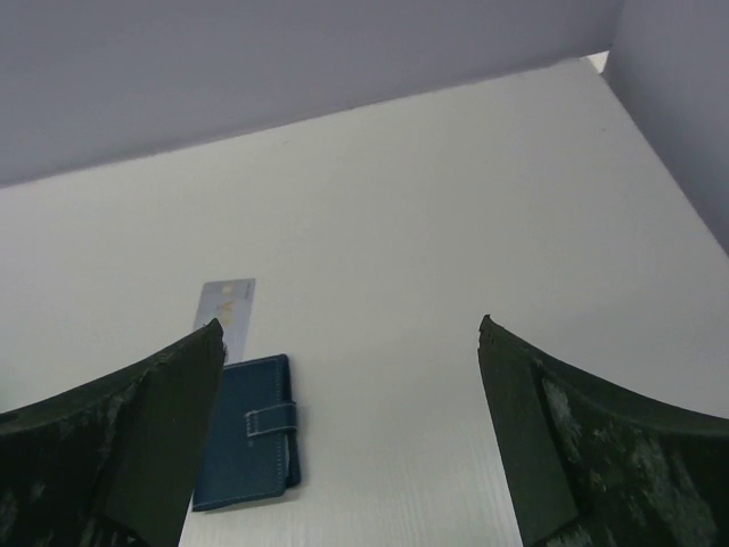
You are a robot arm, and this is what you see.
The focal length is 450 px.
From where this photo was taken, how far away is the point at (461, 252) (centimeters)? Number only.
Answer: 40.3
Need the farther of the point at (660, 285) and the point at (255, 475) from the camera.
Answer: point at (660, 285)
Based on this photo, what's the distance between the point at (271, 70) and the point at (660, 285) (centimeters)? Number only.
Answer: 44.7
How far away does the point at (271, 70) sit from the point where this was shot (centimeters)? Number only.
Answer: 50.7
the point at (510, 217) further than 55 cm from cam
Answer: No.
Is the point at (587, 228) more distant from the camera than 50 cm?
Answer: No.
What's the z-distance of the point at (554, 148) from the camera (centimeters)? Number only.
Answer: 45.4
